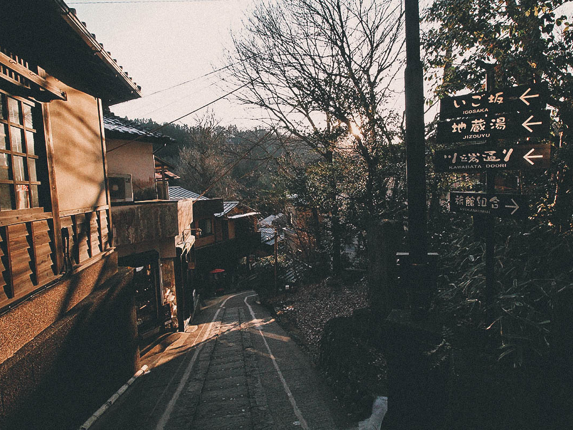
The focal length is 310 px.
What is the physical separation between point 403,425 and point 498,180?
7244 millimetres

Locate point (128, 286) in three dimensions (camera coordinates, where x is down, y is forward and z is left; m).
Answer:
(1.93, 8.39, 4.29)

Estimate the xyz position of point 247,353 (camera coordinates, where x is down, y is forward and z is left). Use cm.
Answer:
(446, 999, 124)

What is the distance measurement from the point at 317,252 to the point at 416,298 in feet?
50.5

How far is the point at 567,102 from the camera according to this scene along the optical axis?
5977mm

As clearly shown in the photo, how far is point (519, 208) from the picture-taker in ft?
13.6

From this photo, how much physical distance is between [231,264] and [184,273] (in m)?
20.0

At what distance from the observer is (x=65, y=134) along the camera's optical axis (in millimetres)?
6579

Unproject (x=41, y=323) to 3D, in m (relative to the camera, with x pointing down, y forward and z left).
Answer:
(1.77, 5.06, 4.00)

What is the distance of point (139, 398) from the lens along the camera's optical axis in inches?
294

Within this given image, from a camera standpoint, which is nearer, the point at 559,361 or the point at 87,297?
the point at 559,361

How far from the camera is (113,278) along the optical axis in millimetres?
8091

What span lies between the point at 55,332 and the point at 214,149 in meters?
41.4

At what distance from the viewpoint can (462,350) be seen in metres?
4.82

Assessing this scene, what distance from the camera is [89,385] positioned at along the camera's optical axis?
6.03 metres

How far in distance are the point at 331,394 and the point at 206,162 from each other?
3942 centimetres

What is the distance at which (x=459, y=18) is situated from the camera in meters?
7.24

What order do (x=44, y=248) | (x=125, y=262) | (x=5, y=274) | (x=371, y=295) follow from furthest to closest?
(x=125, y=262)
(x=371, y=295)
(x=44, y=248)
(x=5, y=274)

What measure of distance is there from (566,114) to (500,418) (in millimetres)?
5581

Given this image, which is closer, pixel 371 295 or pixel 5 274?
pixel 5 274

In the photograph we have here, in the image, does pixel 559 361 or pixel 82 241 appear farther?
pixel 82 241

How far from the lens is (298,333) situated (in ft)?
41.4

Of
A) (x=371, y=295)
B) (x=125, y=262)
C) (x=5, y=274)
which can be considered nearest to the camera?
(x=5, y=274)
